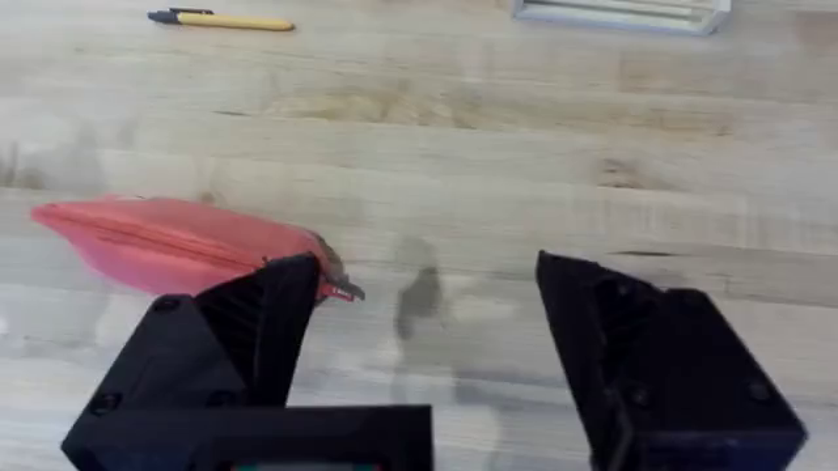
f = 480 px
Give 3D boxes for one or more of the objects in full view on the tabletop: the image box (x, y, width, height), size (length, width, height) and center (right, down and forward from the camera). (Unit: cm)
red zipper pouch: [31, 198, 324, 103], [22.3, 7.5, 9.4], [-17.3, 1.2, 39.9] cm

